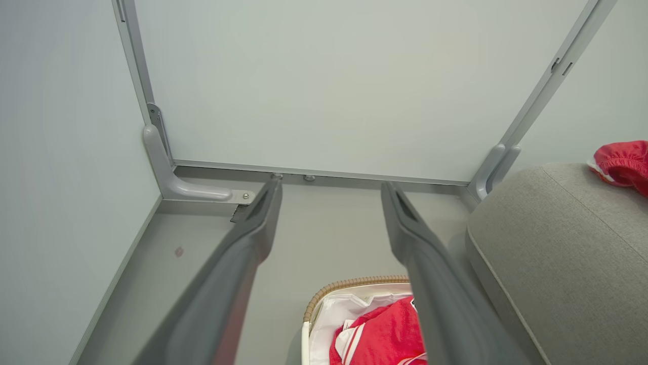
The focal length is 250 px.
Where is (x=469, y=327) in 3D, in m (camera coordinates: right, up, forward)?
(0.032, -0.034, 0.052)

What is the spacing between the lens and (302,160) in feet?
2.333

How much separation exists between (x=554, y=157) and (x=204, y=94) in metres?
1.103

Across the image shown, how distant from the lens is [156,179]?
0.525 metres

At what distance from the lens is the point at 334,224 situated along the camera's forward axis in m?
0.690

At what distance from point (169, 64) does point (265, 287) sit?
517mm

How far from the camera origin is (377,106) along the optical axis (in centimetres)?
63.1

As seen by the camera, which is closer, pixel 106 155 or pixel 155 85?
pixel 106 155

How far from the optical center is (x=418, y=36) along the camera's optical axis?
1.758ft

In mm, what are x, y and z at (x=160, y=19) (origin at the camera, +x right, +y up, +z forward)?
(-318, 296, 457)

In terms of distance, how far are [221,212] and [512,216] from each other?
2.215 feet

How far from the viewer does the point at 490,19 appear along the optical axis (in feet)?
1.737

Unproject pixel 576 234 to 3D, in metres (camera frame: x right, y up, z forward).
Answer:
(0.411, -0.101, 0.381)

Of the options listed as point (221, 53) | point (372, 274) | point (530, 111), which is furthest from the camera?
point (530, 111)

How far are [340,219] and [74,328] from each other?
0.565 m

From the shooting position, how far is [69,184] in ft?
0.959

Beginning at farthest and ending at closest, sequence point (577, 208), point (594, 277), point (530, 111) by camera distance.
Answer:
point (530, 111)
point (577, 208)
point (594, 277)

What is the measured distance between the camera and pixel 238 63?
0.526 m

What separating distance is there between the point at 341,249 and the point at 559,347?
434mm

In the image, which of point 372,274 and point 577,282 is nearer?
point 577,282

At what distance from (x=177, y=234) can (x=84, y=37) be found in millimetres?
433

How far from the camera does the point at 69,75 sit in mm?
277

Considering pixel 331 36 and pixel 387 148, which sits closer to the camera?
pixel 331 36
